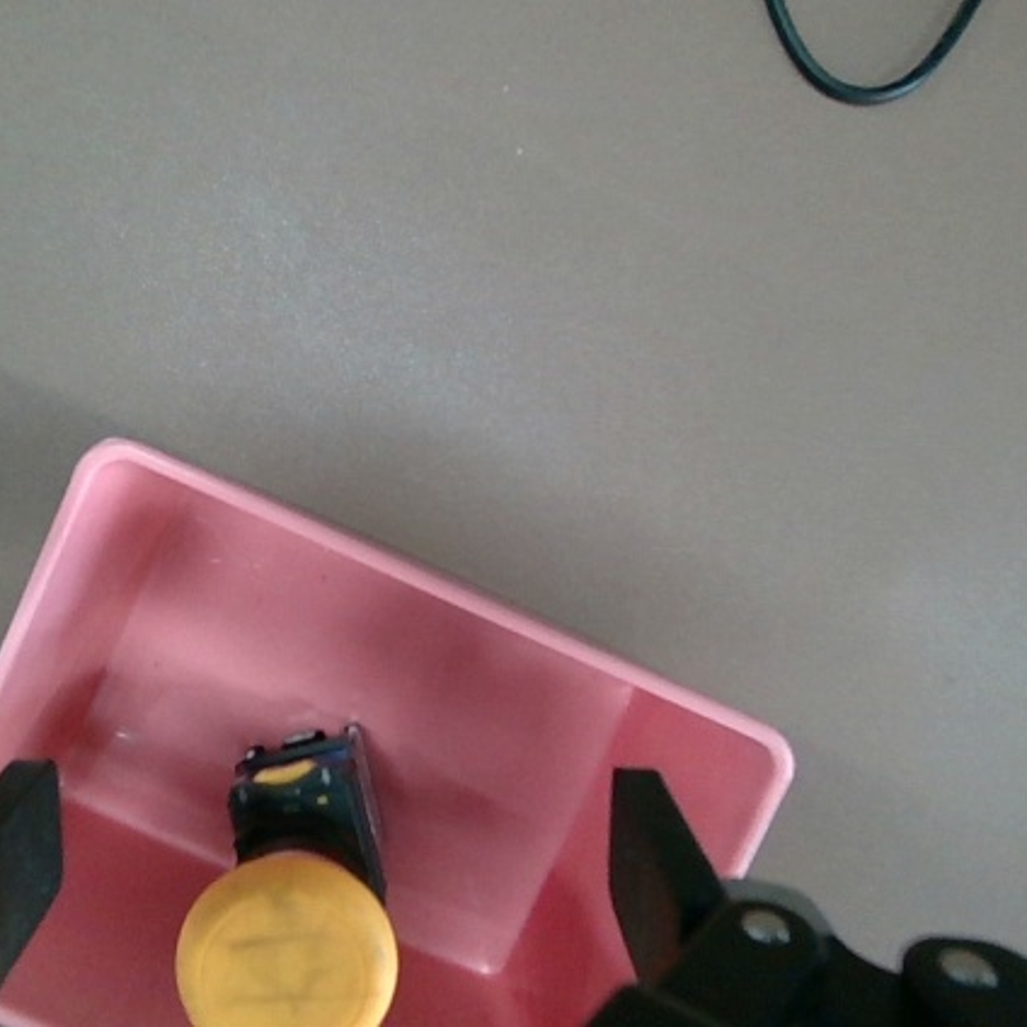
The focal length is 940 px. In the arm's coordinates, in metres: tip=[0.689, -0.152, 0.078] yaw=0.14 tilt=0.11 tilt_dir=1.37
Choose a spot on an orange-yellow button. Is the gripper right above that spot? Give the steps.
Orange-yellow button: pixel (284, 948)
Where the gripper would land: (350, 679)
Gap right in the picture: about -0.011 m
Gap up in the picture: about -0.026 m
Picture right, in the arm's axes = (cos(yaw), sin(yaw)) = (cos(0.14), sin(0.14)) = (0.990, 0.140)
Picture up, in the arm's axes = (-sin(yaw), cos(yaw)) = (-0.140, 0.990)
Move = gap right * picture right + gap up * picture up = -0.011 * (0.990, 0.140) + (-0.026) * (-0.140, 0.990) = (-0.007, -0.027) m
New position = tip + move = (0.689, -0.152) + (-0.007, -0.027) = (0.682, -0.179) m
Length of the move = sqrt((-0.007)^2 + (-0.027)^2) = 0.028 m
Lined up (within 0.02 m)? 0.028 >= 0.02, so no
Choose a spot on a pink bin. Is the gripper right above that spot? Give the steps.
Pink bin: pixel (449, 652)
Where the gripper would land: (350, 679)
Gap right in the picture: about 0.025 m
Gap up in the picture: about 0.007 m
Picture right, in the arm's axes = (cos(yaw), sin(yaw)) = (cos(0.14), sin(0.14)) = (0.990, 0.140)
Picture up, in the arm's axes = (-sin(yaw), cos(yaw)) = (-0.140, 0.990)
Move = gap right * picture right + gap up * picture up = 0.025 * (0.990, 0.140) + 0.007 * (-0.140, 0.990) = (0.024, 0.010) m
New position = tip + move = (0.689, -0.152) + (0.024, 0.010) = (0.713, -0.142) m
Length of the move = sqrt(0.024^2 + 0.010^2) = 0.026 m
Lined up (within 0.02 m)? 0.026 >= 0.02, so no
